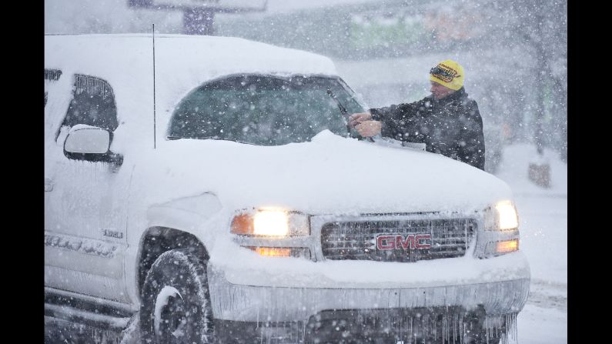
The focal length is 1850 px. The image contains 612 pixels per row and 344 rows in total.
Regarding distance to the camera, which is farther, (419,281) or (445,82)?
(445,82)

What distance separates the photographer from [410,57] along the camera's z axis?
57.0m

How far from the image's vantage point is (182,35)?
12.4m

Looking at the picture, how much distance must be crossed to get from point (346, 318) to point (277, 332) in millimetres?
327

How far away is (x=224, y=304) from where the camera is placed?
852 cm

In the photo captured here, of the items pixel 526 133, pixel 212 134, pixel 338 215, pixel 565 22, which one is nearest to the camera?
pixel 338 215

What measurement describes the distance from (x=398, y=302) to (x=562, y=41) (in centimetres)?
3882

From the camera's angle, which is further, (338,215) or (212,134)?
(212,134)

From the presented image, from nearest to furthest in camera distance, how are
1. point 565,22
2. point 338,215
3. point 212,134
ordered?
point 338,215
point 212,134
point 565,22

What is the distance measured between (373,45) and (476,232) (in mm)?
47560

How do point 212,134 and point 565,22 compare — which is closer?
point 212,134

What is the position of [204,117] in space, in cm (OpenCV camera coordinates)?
(-60, -33, 1102)

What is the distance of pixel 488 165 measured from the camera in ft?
174

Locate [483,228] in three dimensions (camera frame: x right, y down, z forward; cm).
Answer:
(88, 28, 923)

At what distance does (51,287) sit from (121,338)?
4.59 ft

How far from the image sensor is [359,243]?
8797 millimetres

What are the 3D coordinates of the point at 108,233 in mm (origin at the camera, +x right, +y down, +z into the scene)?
(-1119, 350, 10516)

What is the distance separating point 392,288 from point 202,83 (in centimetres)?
310

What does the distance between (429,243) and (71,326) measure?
3.76m

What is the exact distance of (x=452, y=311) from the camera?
8.88 meters

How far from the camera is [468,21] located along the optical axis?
178ft

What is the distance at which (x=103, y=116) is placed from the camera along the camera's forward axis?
38.3 feet

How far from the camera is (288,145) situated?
10.5 m
